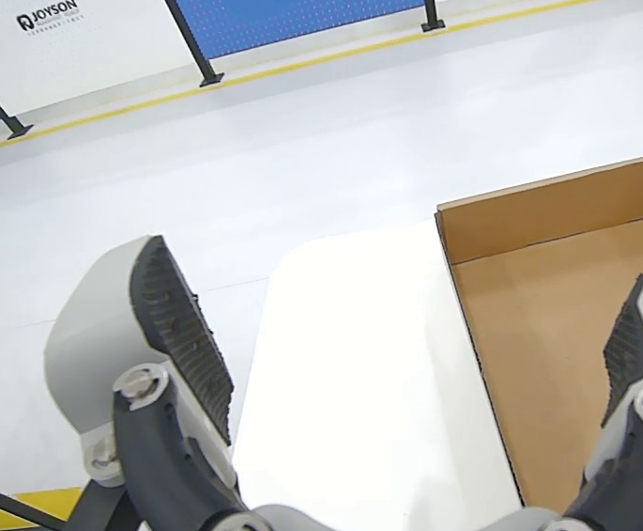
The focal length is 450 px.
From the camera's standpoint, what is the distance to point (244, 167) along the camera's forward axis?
2131 millimetres

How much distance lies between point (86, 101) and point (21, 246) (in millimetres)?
1360

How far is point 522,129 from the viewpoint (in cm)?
169.8

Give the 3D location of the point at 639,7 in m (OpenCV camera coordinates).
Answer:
(1.685, -1.387, 2.086)

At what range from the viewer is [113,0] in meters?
2.70

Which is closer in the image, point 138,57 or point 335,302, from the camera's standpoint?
point 335,302

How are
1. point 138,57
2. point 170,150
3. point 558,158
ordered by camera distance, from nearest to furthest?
1. point 558,158
2. point 170,150
3. point 138,57

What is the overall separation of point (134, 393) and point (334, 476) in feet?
0.81

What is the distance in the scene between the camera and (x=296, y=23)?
274.5cm

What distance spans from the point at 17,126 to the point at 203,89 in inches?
51.70

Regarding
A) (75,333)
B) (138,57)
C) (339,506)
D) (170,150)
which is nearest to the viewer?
(75,333)

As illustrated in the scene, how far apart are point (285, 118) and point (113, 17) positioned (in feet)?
4.33

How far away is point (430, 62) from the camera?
230.9cm

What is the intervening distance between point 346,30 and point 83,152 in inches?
67.38

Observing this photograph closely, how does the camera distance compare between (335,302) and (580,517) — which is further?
(335,302)

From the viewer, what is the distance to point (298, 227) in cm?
172.0

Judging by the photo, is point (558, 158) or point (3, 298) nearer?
point (558, 158)

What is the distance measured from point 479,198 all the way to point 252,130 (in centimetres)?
215.7

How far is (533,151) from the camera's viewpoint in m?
1.58

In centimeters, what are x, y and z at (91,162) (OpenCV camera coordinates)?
(-124.7, -56.5, 264.4)

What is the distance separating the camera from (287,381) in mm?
369

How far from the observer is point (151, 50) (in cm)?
288.9

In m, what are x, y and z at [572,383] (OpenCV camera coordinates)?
(0.173, 0.083, 0.289)
